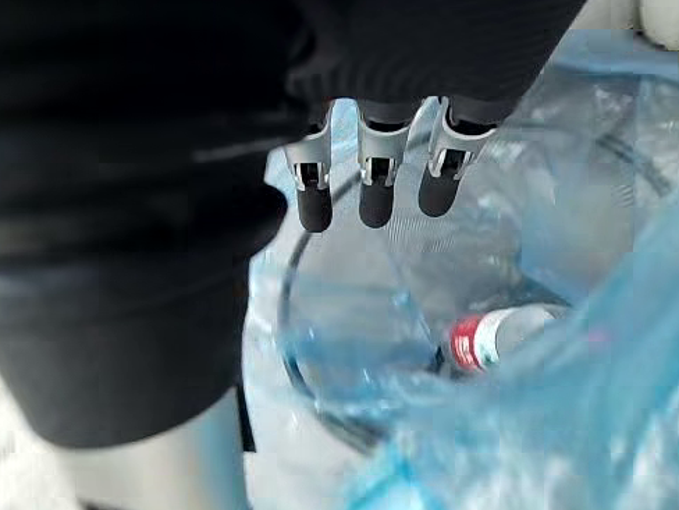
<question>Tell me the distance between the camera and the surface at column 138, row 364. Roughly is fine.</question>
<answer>approx. 6 centimeters</answer>
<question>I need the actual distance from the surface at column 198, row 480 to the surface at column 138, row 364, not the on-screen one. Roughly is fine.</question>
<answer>approx. 2 centimeters</answer>
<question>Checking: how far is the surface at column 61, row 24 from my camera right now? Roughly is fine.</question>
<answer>approx. 4 centimeters</answer>
